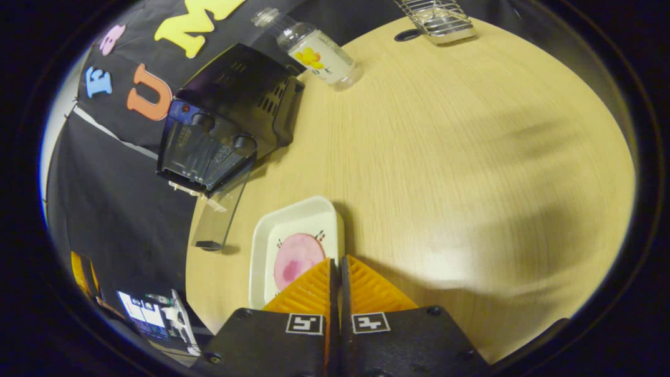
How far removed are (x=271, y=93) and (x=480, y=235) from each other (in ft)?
1.178

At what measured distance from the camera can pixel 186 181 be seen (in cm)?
42.7

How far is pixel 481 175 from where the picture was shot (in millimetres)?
113

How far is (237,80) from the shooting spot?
0.816ft

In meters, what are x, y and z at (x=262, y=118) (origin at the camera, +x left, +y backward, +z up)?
(0.109, -0.272, 0.119)

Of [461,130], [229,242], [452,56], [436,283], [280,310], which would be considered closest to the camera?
[280,310]

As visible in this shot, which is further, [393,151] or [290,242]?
[290,242]

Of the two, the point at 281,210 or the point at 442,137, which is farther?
the point at 281,210

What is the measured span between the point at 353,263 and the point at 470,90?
0.655 feet

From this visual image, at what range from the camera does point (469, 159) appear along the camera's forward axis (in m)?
0.123

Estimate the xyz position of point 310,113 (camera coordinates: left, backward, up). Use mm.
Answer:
(40, -309, 141)

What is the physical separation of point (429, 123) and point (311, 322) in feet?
0.604

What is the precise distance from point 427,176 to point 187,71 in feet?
2.696

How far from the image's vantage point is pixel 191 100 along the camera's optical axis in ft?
0.612

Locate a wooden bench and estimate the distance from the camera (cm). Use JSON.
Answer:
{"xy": [445, 159], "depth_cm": 13.6}

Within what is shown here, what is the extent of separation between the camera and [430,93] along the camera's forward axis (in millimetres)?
167

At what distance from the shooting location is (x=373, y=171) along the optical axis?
0.180 m

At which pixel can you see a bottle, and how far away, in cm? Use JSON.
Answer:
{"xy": [311, 56], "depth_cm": 20.9}

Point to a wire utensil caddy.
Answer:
[434, 9]

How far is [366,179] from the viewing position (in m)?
0.182
